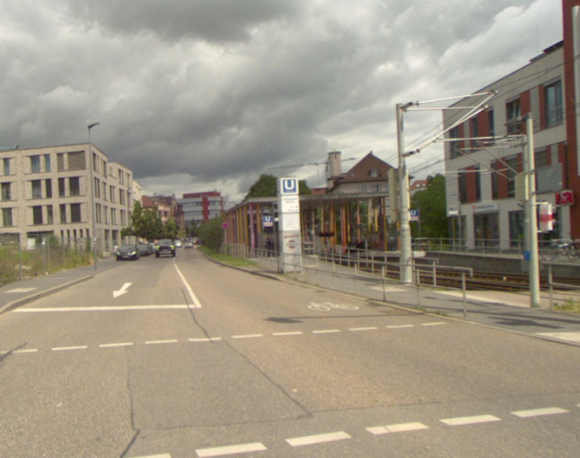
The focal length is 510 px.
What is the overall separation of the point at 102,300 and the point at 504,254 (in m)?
22.2

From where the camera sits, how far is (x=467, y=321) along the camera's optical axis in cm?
1010

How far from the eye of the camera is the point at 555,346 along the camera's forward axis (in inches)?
334

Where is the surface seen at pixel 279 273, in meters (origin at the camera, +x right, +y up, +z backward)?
(-0.72, -1.97, -22.50)

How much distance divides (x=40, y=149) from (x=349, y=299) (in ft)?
193

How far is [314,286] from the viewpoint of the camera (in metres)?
17.9

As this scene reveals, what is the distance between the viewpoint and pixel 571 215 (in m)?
34.6

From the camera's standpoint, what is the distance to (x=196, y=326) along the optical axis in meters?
9.62

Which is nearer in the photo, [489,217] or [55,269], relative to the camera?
[55,269]

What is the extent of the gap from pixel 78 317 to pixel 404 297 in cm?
909

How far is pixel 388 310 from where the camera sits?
12.2m

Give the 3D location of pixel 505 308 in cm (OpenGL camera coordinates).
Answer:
(464, -184, -1286)

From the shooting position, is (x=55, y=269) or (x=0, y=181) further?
(x=0, y=181)

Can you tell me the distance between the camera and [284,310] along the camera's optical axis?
12416 millimetres

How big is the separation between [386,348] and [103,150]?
66.6 meters

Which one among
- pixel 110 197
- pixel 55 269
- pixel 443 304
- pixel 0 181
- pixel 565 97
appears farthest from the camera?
pixel 110 197

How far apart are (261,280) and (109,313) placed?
10.4m

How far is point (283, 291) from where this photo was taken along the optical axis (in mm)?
16457

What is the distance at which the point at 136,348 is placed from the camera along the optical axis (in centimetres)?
757

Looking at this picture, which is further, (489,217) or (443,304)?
(489,217)

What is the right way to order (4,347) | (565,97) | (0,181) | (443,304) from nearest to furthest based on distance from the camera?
(4,347) < (443,304) < (565,97) < (0,181)

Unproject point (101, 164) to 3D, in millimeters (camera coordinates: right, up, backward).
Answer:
(-26159, 8828, -65434)

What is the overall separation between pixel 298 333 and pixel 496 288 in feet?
38.8
